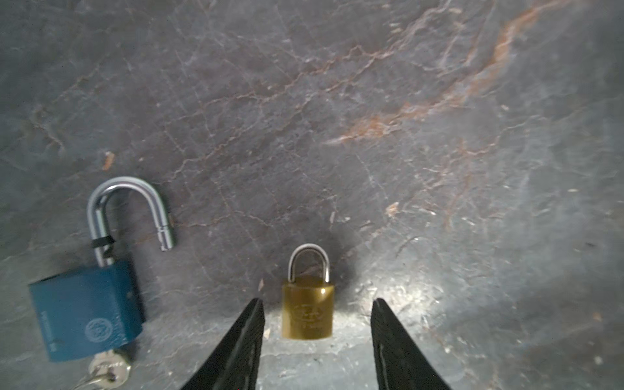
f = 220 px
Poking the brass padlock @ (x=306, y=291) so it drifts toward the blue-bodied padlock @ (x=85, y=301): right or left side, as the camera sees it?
right
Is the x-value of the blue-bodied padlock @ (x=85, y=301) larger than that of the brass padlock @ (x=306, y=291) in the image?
no
